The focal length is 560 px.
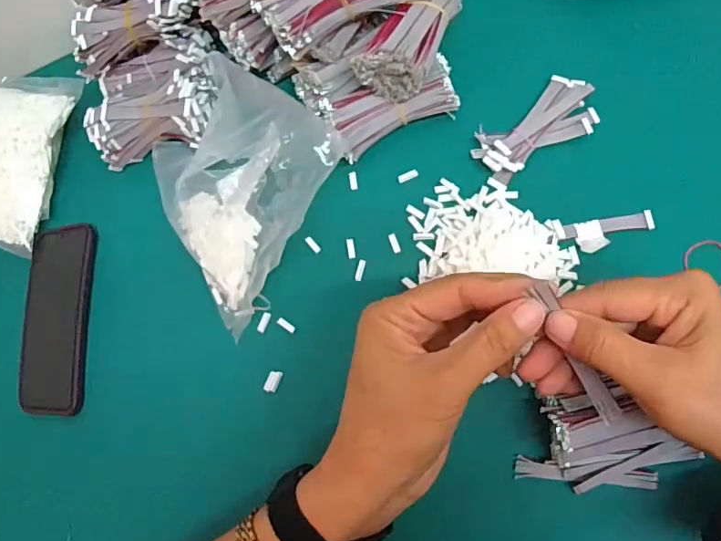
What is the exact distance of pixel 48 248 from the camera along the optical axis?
45.2 centimetres

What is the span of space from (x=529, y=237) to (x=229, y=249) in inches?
8.02

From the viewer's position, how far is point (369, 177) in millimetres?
399

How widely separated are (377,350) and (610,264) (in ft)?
0.594

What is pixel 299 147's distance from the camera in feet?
1.086

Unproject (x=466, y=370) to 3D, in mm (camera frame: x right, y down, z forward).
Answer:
(44, 42, 228)

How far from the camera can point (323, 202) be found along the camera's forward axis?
0.404 meters

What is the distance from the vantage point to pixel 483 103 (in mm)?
388

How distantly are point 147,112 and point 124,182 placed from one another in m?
0.070

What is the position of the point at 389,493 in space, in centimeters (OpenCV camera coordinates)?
(1.0, 9.9, 23.6)

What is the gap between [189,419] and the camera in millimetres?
376

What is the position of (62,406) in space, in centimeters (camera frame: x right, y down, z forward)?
(-24.7, 10.9, 40.2)

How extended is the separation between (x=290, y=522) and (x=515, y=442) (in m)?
0.144

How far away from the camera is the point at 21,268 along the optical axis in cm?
45.5

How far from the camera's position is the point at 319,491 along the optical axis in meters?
0.242

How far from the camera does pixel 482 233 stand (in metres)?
0.352
